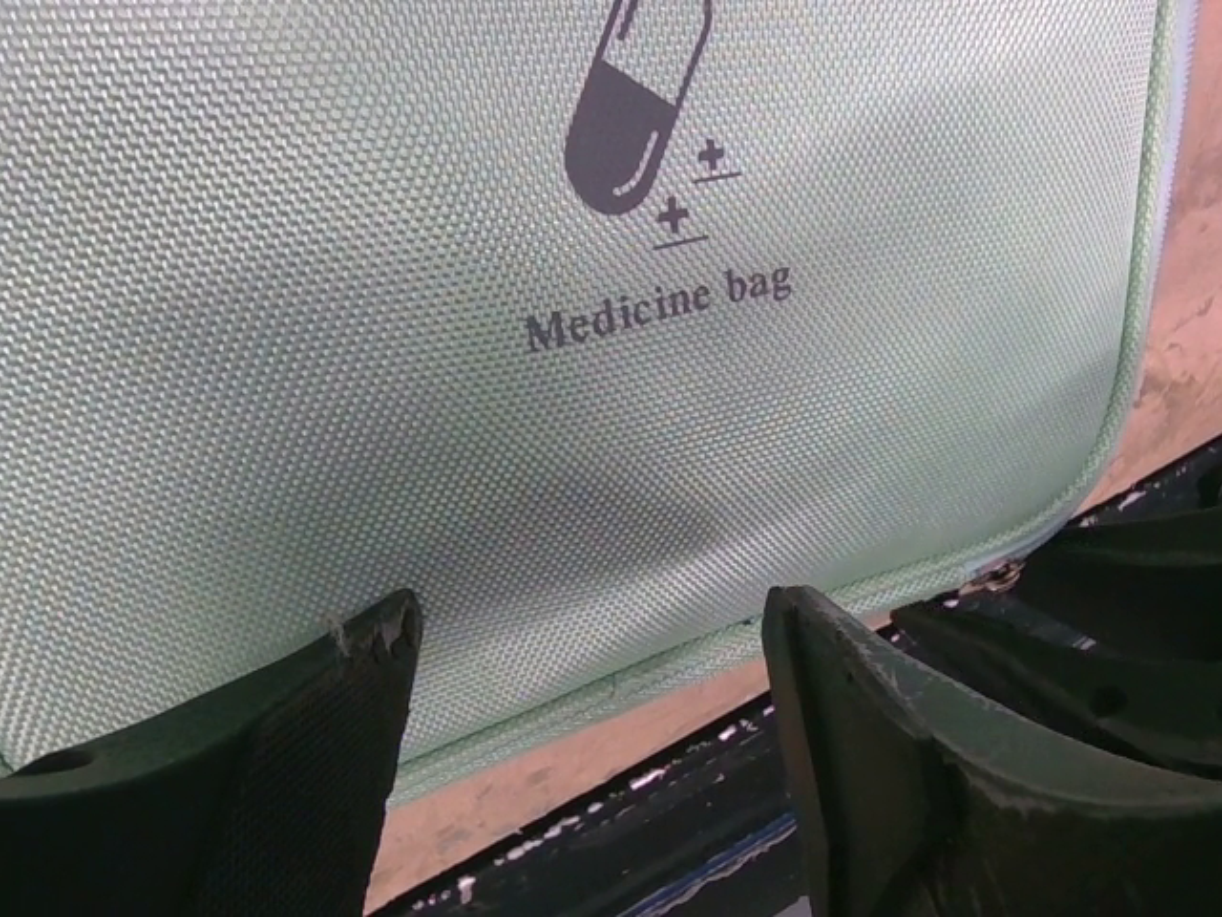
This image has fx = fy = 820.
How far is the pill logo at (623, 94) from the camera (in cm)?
13.1
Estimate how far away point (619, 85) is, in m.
0.127
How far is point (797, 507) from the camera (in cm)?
17.5
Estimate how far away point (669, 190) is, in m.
0.136
